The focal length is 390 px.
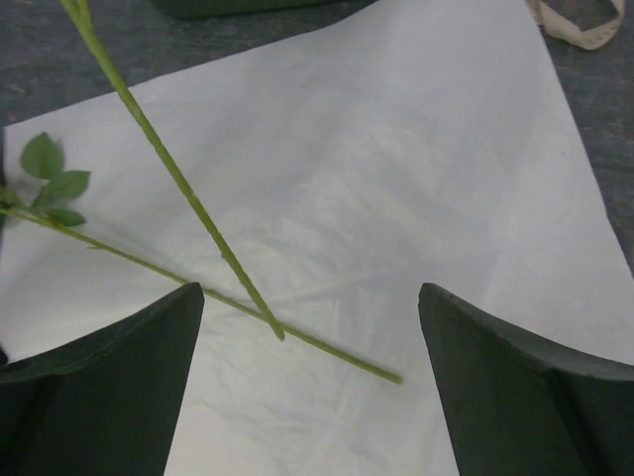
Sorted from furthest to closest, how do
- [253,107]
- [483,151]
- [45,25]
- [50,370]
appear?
1. [45,25]
2. [253,107]
3. [483,151]
4. [50,370]

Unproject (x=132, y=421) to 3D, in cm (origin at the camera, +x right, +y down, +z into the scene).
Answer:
(-4.4, 4.4, 9.2)

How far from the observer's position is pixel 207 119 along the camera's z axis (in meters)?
0.40

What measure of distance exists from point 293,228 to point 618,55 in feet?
1.12

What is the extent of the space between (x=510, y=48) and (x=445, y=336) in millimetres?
346

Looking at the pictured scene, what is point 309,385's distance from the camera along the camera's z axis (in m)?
0.33

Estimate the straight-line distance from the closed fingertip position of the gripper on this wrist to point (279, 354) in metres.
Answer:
0.21

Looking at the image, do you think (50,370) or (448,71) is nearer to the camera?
(50,370)

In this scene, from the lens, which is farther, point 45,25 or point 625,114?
point 45,25

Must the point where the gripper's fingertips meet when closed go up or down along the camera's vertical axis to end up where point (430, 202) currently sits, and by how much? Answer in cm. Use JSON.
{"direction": "up", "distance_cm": 5.3}

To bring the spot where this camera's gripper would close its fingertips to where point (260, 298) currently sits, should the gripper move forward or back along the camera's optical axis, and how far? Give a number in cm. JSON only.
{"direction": "forward", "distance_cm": 19.8}

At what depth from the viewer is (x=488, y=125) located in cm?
34.8

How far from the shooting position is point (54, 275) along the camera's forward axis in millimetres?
384

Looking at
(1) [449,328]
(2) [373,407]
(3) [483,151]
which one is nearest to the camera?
(1) [449,328]

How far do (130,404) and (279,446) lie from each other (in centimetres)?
26.5

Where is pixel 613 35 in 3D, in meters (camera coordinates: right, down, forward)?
(0.274, -0.187, 0.352)

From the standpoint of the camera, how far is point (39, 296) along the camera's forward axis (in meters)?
0.38

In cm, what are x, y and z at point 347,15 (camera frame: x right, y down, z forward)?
(3.4, -23.6, 40.6)

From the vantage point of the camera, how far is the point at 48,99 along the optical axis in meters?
0.44

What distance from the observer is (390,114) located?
36.8cm

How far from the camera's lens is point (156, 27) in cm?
43.7

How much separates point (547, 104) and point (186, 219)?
1.141 ft

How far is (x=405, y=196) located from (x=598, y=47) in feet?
0.74

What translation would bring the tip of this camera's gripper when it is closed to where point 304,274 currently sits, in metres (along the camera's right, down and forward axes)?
(-0.007, 0.011, 0.200)

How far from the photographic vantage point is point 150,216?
38.3 cm

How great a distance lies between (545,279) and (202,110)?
0.36m

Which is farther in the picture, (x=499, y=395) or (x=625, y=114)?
(x=625, y=114)
